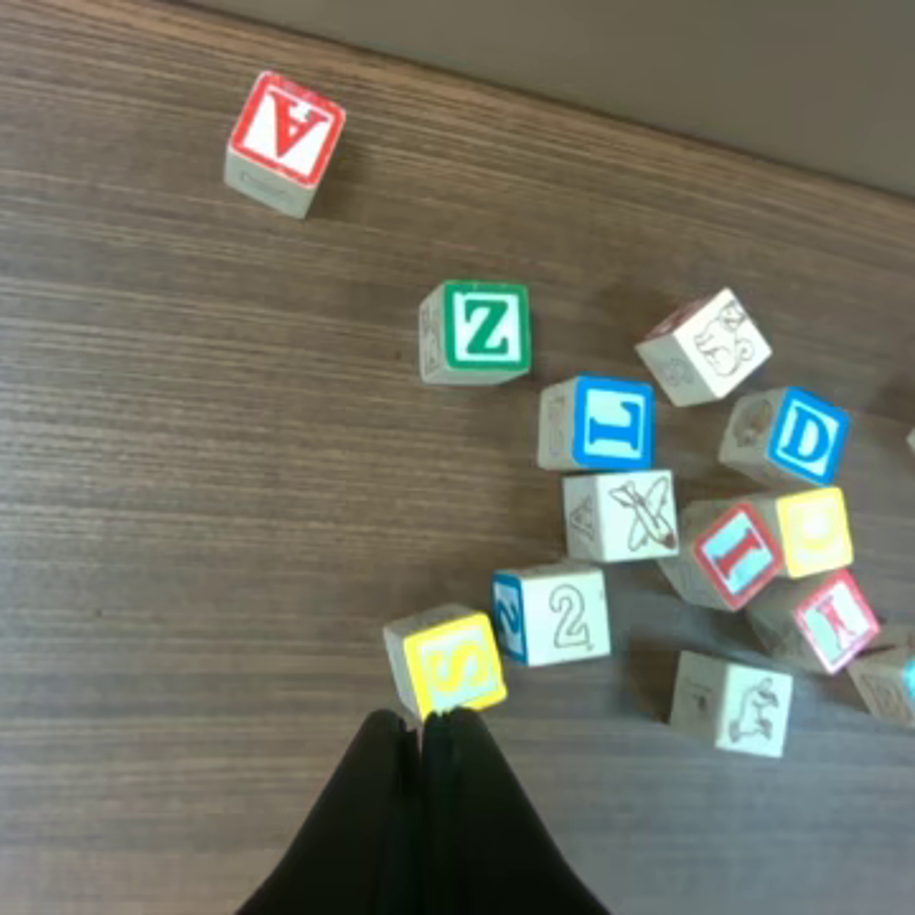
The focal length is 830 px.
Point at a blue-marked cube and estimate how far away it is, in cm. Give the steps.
Position in the image: (593, 407)
Edges: (540, 423), (654, 423)
Size in pixels = 654 − 540 = 114 px
Physical size ≈ 4.0 cm
Distance from the camera = focal length × physical size / size in pixels = 830 × 4.0 / 114 = 29.1 cm
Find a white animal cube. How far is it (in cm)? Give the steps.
Position in the image: (700, 352)
Edges: (677, 310), (731, 391)
Size in pixels = √((731 − 677)² + (391 − 310)²) = 97 px
Physical size ≈ 3.5 cm
Distance from the camera = focal length × physical size / size in pixels = 830 × 3.5 / 97 = 29.9 cm
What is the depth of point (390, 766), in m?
0.08
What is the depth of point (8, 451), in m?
0.26
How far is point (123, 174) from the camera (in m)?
0.28
